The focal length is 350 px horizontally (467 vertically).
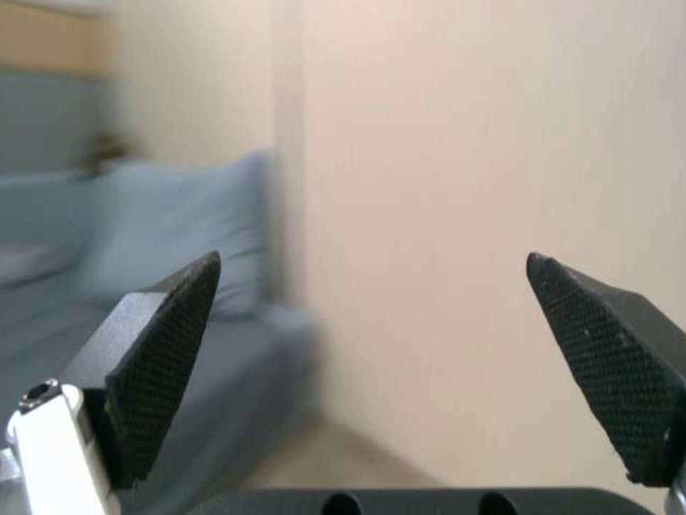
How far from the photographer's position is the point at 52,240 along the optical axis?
3.121 feet

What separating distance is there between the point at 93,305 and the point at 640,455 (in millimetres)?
981

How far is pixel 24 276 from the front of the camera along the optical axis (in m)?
0.888

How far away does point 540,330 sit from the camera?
67.1 centimetres

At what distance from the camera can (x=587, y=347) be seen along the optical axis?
0.092 m

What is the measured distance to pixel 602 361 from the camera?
0.087 meters

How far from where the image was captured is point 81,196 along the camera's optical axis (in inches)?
40.44

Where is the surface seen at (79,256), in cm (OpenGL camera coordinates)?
(-69.5, 0.2, -92.9)

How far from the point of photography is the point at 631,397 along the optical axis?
79 millimetres

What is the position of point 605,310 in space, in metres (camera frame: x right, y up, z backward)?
(0.064, -0.010, -0.086)

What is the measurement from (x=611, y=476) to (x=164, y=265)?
0.968 metres

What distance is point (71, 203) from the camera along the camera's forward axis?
1016 millimetres

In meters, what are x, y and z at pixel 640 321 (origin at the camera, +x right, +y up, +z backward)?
(0.069, -0.011, -0.081)

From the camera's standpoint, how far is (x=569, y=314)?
0.324ft
